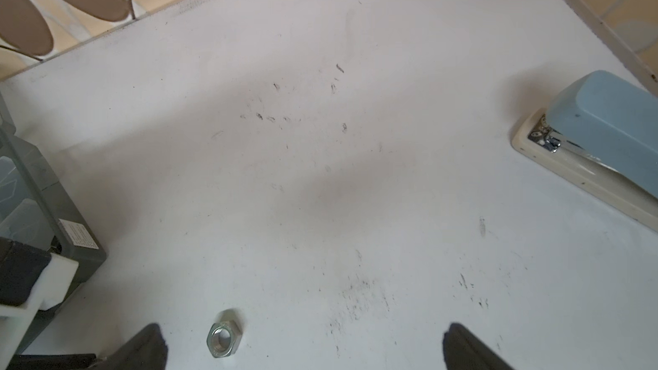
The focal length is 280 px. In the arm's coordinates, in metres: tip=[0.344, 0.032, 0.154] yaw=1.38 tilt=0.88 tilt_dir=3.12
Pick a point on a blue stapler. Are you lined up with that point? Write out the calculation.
Blue stapler: at (611, 152)
Going straight down, the gripper lands at: (339, 322)
Gap right in the image ≈ 0.186 m
Gap up in the image ≈ 0.098 m
Image right, in the arm's axes = (cos(yaw), sin(yaw)) = (cos(1.38), sin(1.38)) = (0.190, 0.982)
Image up, in the arm's axes = (-sin(yaw), cos(yaw)) = (-0.982, 0.190)
Move = gap right * image right + gap up * image up = 0.186 * (0.190, 0.982) + 0.098 * (-0.982, 0.190) = (-0.061, 0.201) m
Goal = tip + move = (0.344, 0.032) + (-0.061, 0.201) = (0.283, 0.233) m
Length of the move = sqrt((-0.061)^2 + 0.201^2) = 0.210 m
Lined up (within 0.02 m)? 0.210 >= 0.02, so no
